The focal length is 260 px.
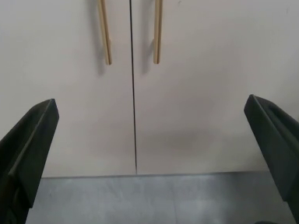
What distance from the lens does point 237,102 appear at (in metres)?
0.55

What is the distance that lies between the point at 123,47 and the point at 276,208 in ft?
2.37

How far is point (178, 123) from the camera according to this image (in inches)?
22.85

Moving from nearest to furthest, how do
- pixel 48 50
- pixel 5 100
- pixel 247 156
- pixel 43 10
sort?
1. pixel 43 10
2. pixel 48 50
3. pixel 5 100
4. pixel 247 156

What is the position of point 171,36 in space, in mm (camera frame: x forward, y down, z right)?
(408, -121, 34)

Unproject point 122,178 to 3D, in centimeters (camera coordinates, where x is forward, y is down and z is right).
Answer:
(84.0, 22.3, -9.4)

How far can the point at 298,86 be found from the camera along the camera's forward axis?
52.2 centimetres

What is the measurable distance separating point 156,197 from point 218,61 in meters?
0.52

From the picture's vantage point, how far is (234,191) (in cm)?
83.7

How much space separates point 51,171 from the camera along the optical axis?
27.20 inches

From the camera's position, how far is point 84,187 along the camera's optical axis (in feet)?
2.64

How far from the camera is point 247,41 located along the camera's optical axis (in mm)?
430

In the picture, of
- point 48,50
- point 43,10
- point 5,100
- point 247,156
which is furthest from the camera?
point 247,156

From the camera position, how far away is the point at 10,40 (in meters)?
0.39

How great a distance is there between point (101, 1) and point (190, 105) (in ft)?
0.94

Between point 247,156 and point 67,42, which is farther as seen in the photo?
point 247,156

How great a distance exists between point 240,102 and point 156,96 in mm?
182

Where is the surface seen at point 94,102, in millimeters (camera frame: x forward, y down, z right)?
(508, -18, -112)

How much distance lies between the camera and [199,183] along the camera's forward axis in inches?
33.44

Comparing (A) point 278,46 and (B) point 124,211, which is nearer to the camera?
(A) point 278,46

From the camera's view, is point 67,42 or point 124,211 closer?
point 67,42

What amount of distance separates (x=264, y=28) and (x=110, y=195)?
633mm

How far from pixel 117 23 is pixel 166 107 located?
8.35 inches
